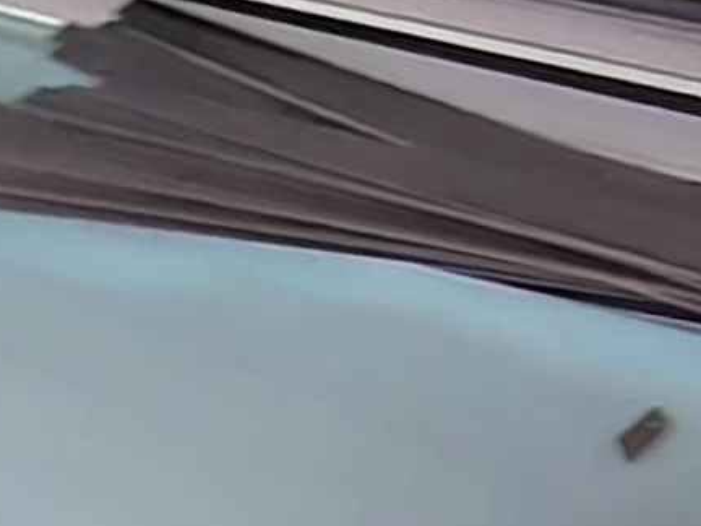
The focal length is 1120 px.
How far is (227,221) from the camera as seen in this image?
0.854m

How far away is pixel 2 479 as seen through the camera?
737 mm

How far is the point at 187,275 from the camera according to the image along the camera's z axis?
838 millimetres

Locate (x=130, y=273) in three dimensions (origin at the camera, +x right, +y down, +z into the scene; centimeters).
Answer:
(-16.6, 0.8, 83.5)

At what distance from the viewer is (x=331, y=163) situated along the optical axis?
0.911m

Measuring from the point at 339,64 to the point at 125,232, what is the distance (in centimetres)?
29.7

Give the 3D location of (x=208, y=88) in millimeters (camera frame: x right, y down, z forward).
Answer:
(-129, -157, 993)

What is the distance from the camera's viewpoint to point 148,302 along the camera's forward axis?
82.9cm

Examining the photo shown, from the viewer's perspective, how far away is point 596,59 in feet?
3.021

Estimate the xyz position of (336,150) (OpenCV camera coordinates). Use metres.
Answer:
(-0.013, -0.094, 0.927)

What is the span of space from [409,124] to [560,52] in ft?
0.451

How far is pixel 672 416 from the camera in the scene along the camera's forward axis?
77.8cm

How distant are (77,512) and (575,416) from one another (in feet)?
1.150

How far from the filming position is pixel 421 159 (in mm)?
908

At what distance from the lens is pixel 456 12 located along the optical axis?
916mm

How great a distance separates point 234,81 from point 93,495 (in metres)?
0.416

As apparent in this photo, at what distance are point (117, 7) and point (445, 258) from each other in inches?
20.57

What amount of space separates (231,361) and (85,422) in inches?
4.53
